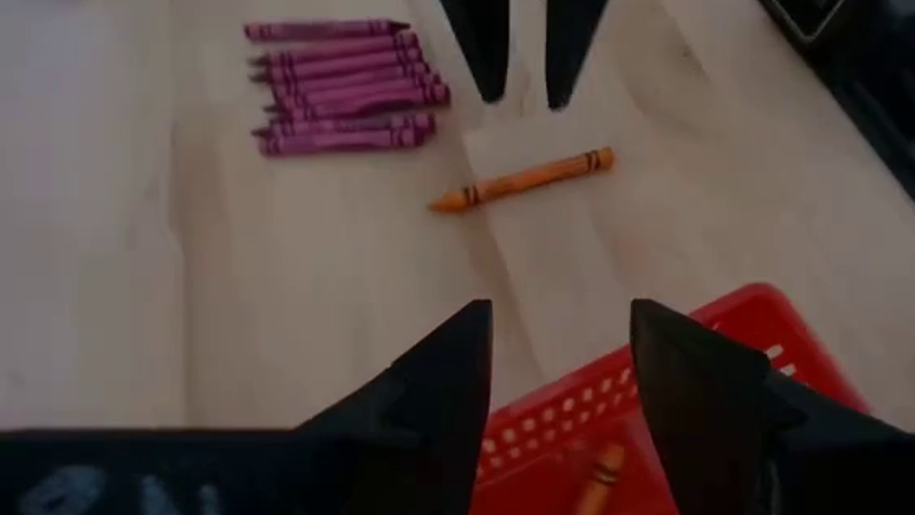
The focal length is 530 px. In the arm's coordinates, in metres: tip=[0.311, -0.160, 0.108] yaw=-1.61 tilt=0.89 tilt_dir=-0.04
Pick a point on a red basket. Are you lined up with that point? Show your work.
Red basket: at (546, 434)
Spot straight below the gripper: (556, 401)
Error right in the image ≈ -0.002 m
Error up in the image ≈ -0.004 m
Image right, in the arm's axes = (cos(yaw), sin(yaw)) = (cos(-1.61), sin(-1.61)) = (-0.039, -0.999)
Image up, in the arm's axes = (-sin(yaw), cos(yaw)) = (0.999, -0.039)
Move = error right × image right + error up × image up = -0.002 × (-0.039, -0.999) + (-0.004) × (0.999, -0.039) = (-0.004, 0.002) m
Goal = tip + move = (0.311, -0.160) + (-0.004, 0.002) = (0.307, -0.158) m
Distance to move = √((-0.004)² + 0.002²) = 0.004 m
Lined up (within 0.02 m)? 0.004 < 0.02, so yes
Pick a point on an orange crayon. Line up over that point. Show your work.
Orange crayon: at (605, 483)
Spot straight below the gripper: (556, 401)
Error right in the image ≈ 0.020 m
Error up in the image ≈ -0.018 m
Image right, in the arm's axes = (cos(yaw), sin(yaw)) = (cos(-1.61), sin(-1.61)) = (-0.039, -0.999)
Image up, in the arm's axes = (-sin(yaw), cos(yaw)) = (0.999, -0.039)
Move = error right × image right + error up × image up = 0.020 × (-0.039, -0.999) + (-0.018) × (0.999, -0.039) = (-0.019, -0.019) m
Goal = tip + move = (0.311, -0.160) + (-0.019, -0.019) = (0.292, -0.179) m
Distance to move = √((-0.019)² + (-0.019)²) = 0.027 m
Already lined up (within 0.02 m)? 0.027 ≥ 0.02, so no
